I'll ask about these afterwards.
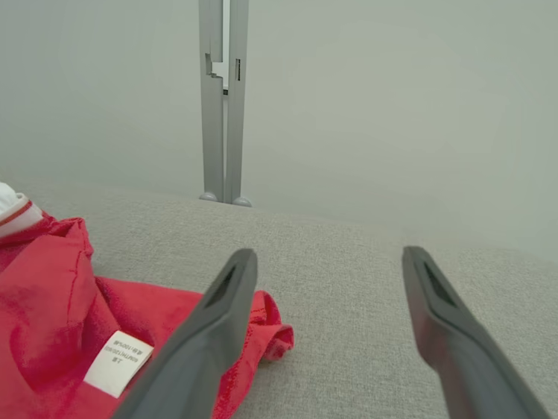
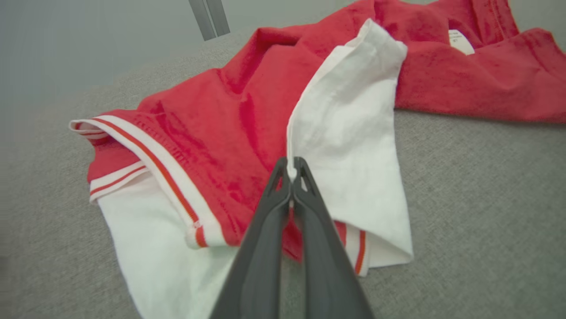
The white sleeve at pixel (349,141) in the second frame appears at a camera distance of 5.1 inches.
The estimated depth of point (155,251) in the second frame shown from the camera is 4.4 inches.
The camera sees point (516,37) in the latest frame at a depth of 7.0 inches.
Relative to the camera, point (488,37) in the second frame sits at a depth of 7.6 inches.
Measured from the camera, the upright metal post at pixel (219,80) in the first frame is 26.9 inches away.
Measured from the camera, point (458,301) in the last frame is 4.0 inches away.
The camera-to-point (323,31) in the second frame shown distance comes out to 6.7 inches.
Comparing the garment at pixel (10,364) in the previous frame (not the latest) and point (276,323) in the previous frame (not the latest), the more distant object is point (276,323) in the previous frame (not the latest).
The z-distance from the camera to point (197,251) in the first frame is 13.6 inches.
